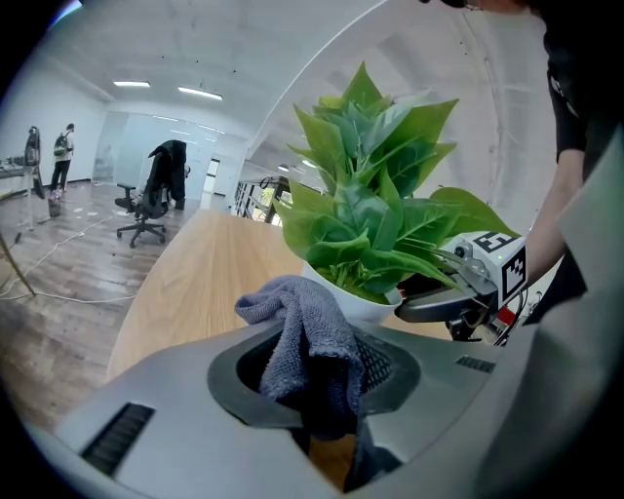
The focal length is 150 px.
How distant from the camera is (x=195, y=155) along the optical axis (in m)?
2.991

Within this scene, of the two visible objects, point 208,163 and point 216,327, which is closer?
point 216,327

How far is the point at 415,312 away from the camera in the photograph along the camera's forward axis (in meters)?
0.131

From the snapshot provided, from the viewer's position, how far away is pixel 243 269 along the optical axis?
28.3 cm

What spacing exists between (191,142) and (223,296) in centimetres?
497.3

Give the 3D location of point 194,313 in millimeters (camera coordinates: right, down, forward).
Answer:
(-145, 80, 147)

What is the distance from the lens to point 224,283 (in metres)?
0.225

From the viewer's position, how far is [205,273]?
22.4 cm

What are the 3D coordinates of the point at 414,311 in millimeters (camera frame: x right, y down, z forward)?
(111, 66, 131)

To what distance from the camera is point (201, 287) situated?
0.627ft

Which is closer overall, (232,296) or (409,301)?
(409,301)

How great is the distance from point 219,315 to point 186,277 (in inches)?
3.88

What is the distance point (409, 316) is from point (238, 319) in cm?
20.6

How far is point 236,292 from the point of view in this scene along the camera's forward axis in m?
0.214

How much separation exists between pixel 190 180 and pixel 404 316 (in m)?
4.948

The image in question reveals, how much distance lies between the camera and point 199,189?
3.454 meters

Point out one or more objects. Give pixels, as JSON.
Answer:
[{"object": "pot", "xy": [364, 304]}, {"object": "office chair", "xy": [146, 199]}, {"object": "grey cloth", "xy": [307, 340]}]

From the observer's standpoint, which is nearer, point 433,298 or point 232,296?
point 433,298
